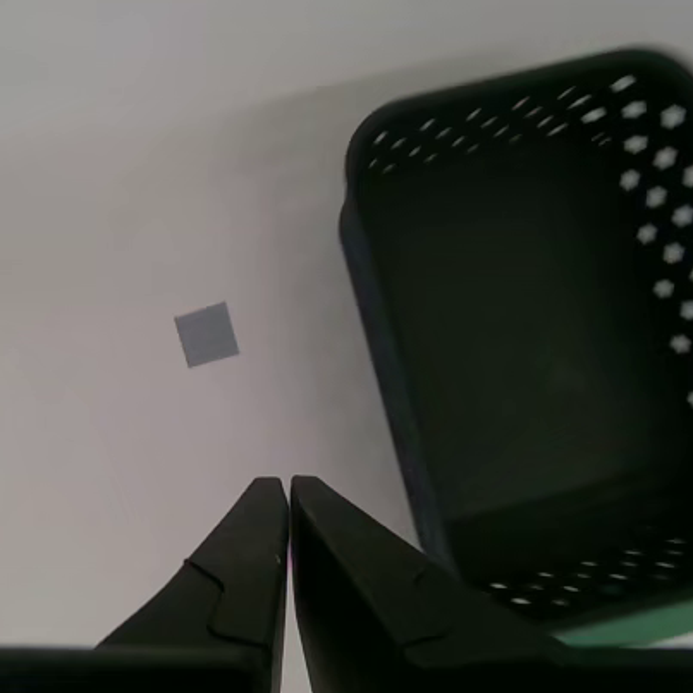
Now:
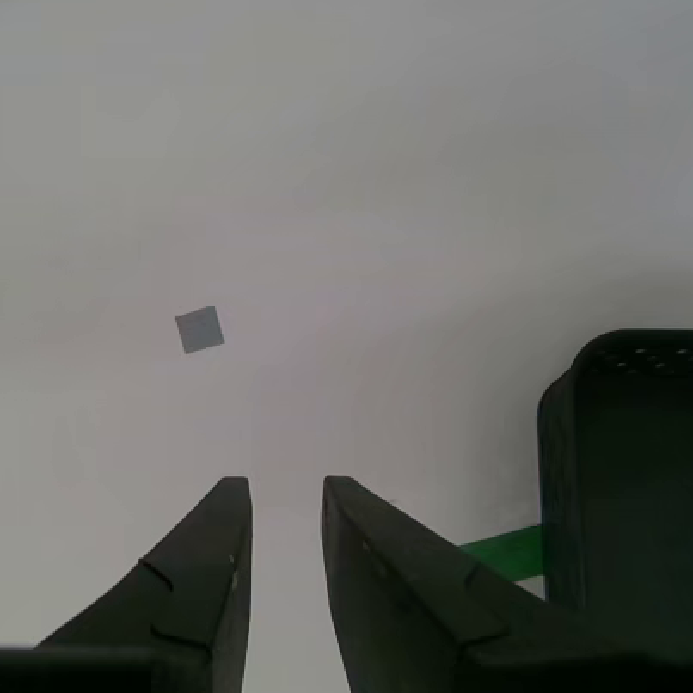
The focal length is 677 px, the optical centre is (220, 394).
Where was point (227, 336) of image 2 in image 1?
[242, 344]
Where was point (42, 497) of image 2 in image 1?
[7, 558]
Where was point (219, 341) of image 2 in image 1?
[232, 351]
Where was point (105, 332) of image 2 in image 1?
[84, 338]
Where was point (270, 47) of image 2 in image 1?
out of view
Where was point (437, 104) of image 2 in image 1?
[517, 37]
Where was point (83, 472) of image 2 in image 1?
[61, 524]
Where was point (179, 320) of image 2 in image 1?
[180, 323]
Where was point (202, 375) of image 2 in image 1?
[213, 397]
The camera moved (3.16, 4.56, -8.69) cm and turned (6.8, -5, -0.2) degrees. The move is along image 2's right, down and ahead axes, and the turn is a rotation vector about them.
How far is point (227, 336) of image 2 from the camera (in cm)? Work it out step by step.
Same point in image 1: (242, 344)
Lens distortion: small
With the camera's turn undone = (242, 344) rotated by (-6.8, 5, 0.2) degrees = (301, 425)
Shift in y = 425 - 336 = 89 px
Pixels from centre = 425 - 394 = 31 px
Depth = (focal length × move down - pixels from centre × move ahead) / shift = (677 × 4.56 - 31 × (-8.69)) / 89 = (3087.12 - (-269.39)) / 89 = 3356.51 / 89 = 37.7 cm
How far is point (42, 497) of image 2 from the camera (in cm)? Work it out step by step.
Same point in image 1: (7, 558)
Lens distortion: small
With the camera's turn undone = (7, 558) rotated by (-6.8, 5, 0.2) degrees = (63, 640)
Shift in y = 640 - 497 = 143 px
Pixels from centre = 640 - 394 = 246 px
Depth = (focal length × move down - pixels from centre × move ahead) / shift = (677 × 4.56 - 246 × (-8.69)) / 143 = (3087.12 - (-2137.74)) / 143 = 5224.86 / 143 = 36.5 cm
